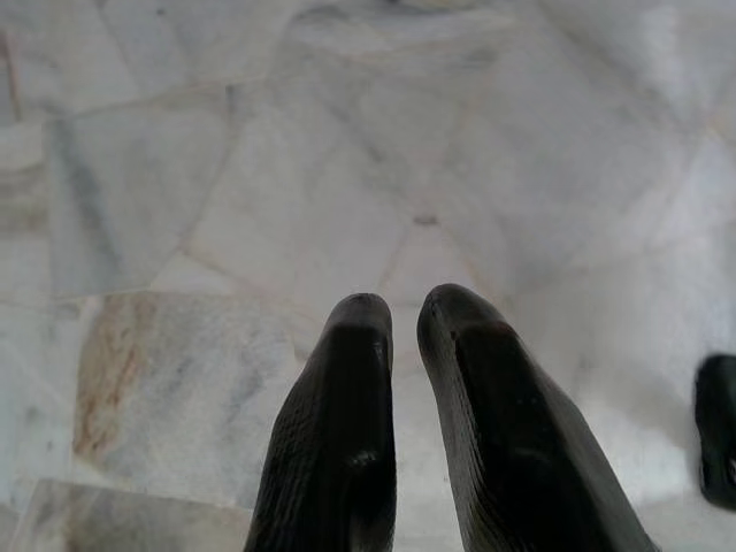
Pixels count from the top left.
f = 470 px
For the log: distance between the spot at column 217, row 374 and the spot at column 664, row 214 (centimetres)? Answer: My estimate is 70.3 centimetres.
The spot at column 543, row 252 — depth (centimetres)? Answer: Roughly 66.9 centimetres from the viewpoint.
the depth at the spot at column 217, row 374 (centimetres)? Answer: It's about 74.4 centimetres away.
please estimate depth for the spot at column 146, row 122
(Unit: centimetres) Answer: I'd estimate 81.9 centimetres.
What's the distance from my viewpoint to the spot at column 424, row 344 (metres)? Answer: Maybe 0.092 metres.
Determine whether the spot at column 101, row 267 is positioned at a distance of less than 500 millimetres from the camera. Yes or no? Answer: No.
